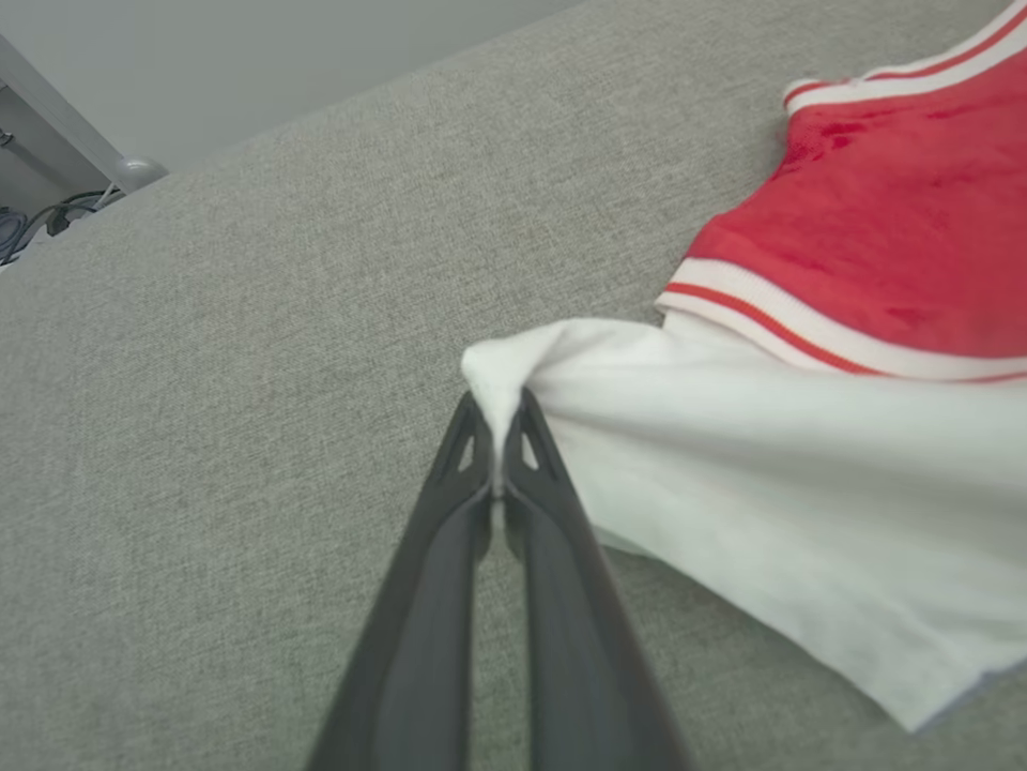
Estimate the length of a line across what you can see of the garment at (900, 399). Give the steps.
Actual size ≈ 14.0 cm
Edges: (788, 129), (1011, 665)
Size in the image = sqrt((1011 - 788)^2 + (665 - 129)^2) = 581 px
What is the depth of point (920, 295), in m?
0.12
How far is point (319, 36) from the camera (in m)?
0.43
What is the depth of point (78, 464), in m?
0.18
